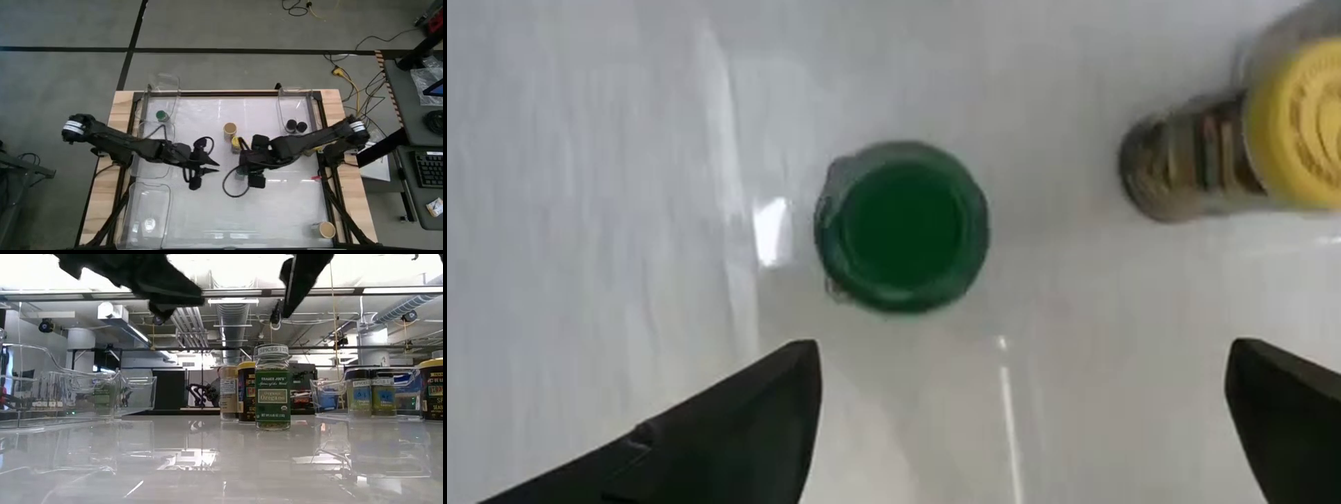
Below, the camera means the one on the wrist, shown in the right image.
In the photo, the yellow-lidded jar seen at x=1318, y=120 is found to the right of the gripper.
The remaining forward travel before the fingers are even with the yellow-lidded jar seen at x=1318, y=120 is 84 mm.
